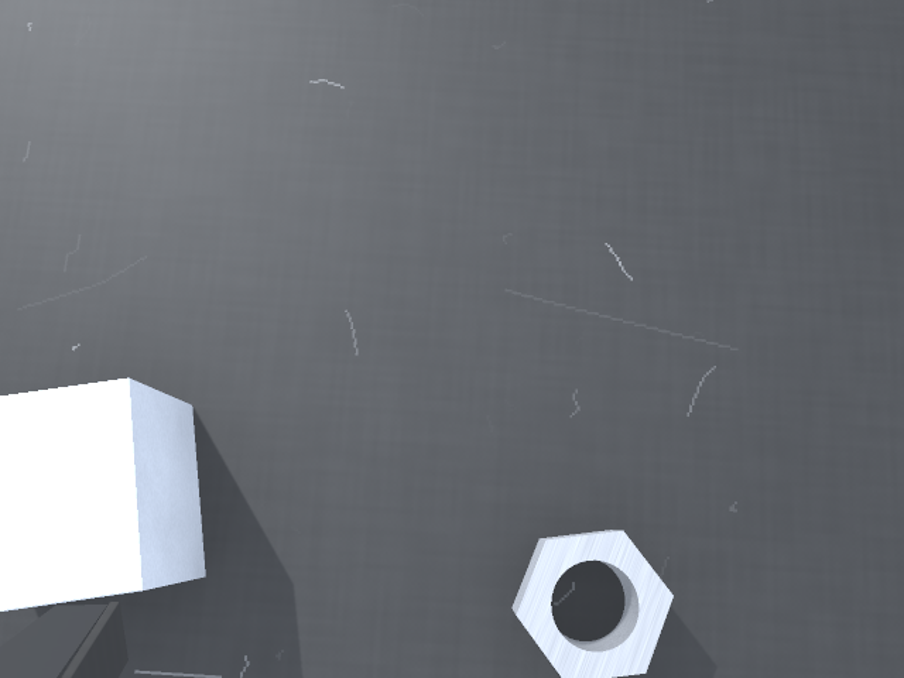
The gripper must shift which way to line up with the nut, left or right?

For the nut, it's right.

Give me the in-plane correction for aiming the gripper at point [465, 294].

Move the gripper 0.2 inches left and 0.3 inches up.

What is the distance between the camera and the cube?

I'd say 6.9 inches.

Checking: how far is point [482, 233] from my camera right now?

It's roughly 9.2 inches from the lens.

